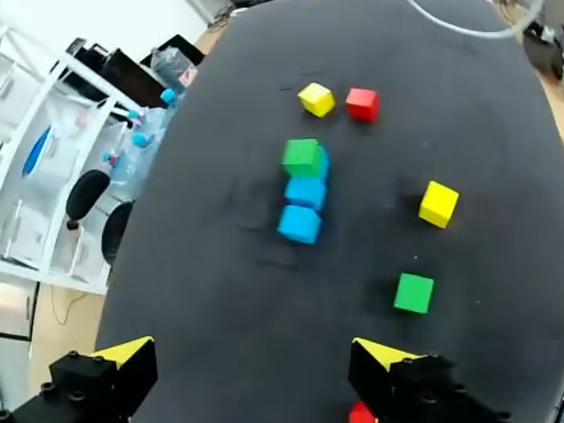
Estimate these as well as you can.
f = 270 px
Tell me if the blue cube located at x=299, y=224 would slide into a 1 inch opening without touching the sides. Answer yes or no.
=> No
Next: the red cube located at x=361, y=101 or the yellow cube located at x=438, y=203, which is closer to the camera?
=> Looks like the yellow cube.
Is the green cube located at x=415, y=288 nearer to the camera than the blue cube located at x=299, y=224, or the other way round?
=> The closer one is the green cube.
